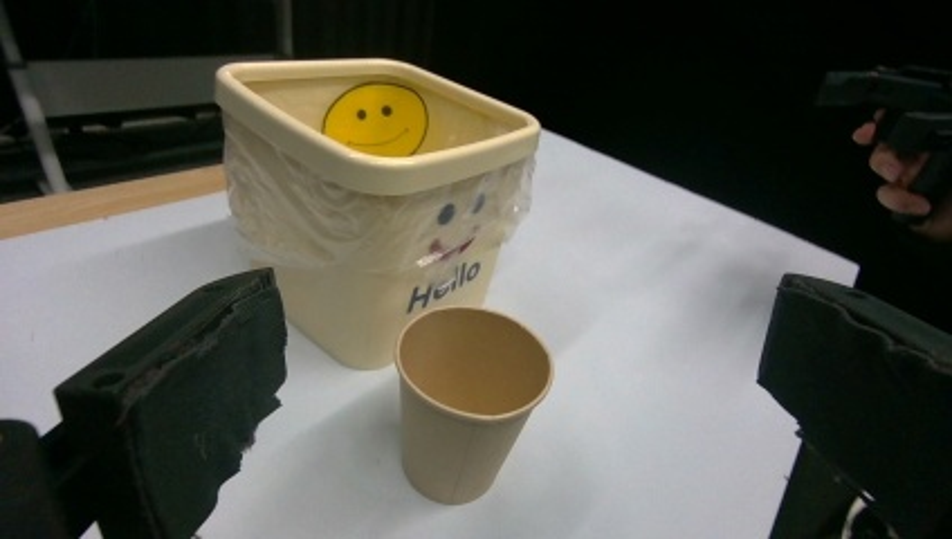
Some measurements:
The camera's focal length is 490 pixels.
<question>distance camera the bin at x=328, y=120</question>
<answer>approximately 36.4 cm</answer>
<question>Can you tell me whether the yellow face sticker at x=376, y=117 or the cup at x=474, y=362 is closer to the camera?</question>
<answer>the cup</answer>
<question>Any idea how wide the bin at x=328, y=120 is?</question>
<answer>approximately 19.4 cm</answer>
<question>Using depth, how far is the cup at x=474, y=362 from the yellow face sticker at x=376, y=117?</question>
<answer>approximately 22.4 cm</answer>
